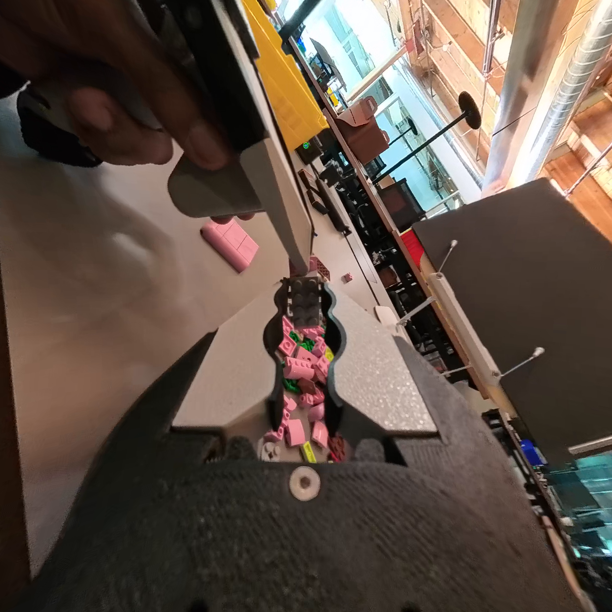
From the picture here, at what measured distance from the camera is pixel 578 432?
15.01 inches

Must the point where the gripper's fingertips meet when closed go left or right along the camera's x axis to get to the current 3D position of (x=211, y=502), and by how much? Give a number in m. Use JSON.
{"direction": "left", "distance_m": 0.017}

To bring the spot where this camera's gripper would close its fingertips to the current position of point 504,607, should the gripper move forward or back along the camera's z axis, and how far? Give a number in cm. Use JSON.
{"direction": "back", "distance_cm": 11.6}

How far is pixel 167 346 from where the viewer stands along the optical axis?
0.14 meters

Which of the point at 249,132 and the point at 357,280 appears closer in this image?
the point at 249,132

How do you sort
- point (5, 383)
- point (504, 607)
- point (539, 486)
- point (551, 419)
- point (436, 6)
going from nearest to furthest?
point (504, 607)
point (5, 383)
point (551, 419)
point (539, 486)
point (436, 6)

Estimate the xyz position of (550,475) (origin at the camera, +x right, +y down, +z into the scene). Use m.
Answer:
(3.665, 2.539, 3.841)

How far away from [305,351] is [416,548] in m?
0.20

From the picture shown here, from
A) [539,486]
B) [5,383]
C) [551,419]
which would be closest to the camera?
[5,383]

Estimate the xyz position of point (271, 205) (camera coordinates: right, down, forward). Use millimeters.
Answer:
(-16, -45, 116)

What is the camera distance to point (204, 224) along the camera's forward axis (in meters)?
0.22

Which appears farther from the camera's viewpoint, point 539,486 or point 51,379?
point 539,486

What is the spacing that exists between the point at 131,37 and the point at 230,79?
0.136 ft

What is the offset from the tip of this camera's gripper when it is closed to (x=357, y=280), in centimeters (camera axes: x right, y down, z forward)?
(11.3, -4.2, 40.8)

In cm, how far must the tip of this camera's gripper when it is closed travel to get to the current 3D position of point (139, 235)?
11.2

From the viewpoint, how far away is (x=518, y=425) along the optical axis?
2.81 meters

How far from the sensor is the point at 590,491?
13.216ft

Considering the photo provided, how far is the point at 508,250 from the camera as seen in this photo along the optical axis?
0.49 meters

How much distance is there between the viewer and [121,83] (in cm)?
11.2

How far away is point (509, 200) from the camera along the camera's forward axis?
52.4 cm

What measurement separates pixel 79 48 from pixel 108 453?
0.14 m

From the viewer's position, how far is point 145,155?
0.13 metres

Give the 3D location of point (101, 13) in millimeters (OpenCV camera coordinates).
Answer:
(-71, -102, 89)

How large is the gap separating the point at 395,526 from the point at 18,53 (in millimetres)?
199

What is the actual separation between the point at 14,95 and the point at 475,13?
22.035 feet

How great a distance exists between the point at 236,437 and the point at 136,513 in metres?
0.02
